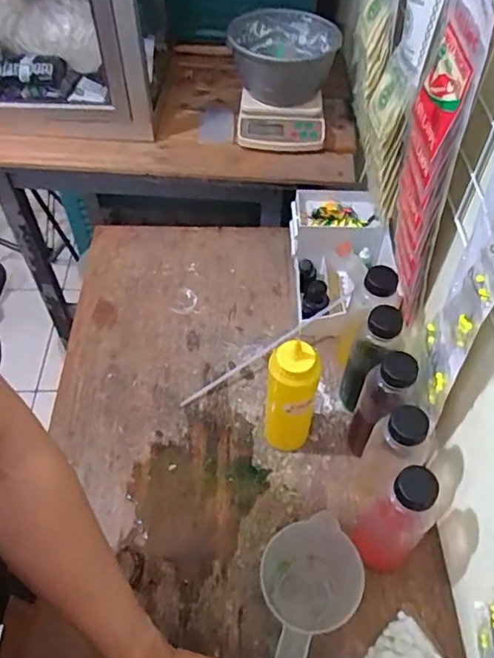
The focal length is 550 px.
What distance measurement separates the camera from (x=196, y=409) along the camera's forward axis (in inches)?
30.49

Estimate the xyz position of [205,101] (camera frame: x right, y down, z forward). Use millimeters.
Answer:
(-80, -449, 1084)

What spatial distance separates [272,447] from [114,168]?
1.848 ft

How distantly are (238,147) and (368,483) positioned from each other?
635 mm

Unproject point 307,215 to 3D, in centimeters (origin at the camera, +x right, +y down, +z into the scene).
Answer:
(10.1, -19.0, 90.7)

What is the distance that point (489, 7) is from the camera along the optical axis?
459 millimetres

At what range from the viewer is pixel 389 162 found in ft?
2.38

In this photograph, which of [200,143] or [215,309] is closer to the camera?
[215,309]

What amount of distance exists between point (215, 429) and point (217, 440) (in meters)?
0.01

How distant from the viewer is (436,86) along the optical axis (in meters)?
0.54

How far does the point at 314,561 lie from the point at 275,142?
27.45 inches

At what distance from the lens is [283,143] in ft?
3.22

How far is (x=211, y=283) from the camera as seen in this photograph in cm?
92.5

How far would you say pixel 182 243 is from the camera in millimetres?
986

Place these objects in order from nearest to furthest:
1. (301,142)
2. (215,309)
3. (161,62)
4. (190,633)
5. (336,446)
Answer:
(190,633), (336,446), (215,309), (301,142), (161,62)

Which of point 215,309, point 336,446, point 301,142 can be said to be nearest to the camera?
point 336,446

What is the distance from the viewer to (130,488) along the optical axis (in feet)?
2.34

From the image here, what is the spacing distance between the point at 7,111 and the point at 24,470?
0.75m

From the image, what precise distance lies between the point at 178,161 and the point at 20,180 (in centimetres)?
29.4

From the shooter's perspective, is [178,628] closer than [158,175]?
Yes

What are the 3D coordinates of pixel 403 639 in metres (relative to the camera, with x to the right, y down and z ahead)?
(0.166, 0.331, 0.578)

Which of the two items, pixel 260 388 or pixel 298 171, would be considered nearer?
pixel 260 388

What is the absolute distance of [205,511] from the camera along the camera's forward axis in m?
0.69
